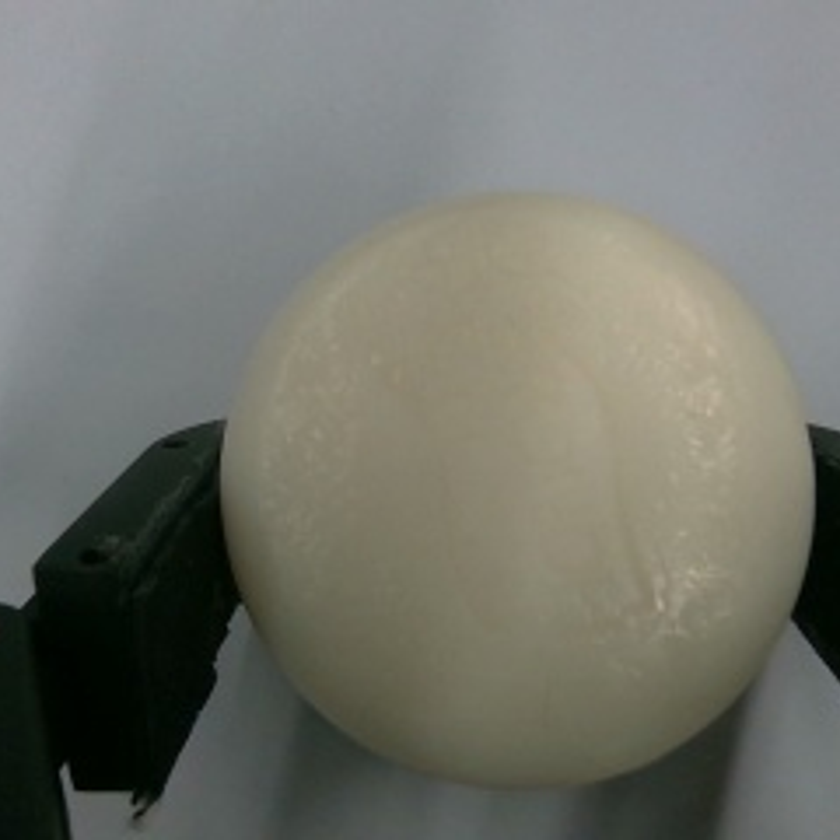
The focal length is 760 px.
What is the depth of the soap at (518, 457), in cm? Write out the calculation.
True span ≈ 5.6 cm
Edge pixels: (518, 197), (518, 785)
Span in the image = 785 - 197 = 588 px
Distance from the camera = focal length × true span / span in the image = 760 × 5.6 / 588 = 7.2 cm
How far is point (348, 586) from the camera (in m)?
0.070
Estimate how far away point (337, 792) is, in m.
0.111
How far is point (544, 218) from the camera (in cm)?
7.5
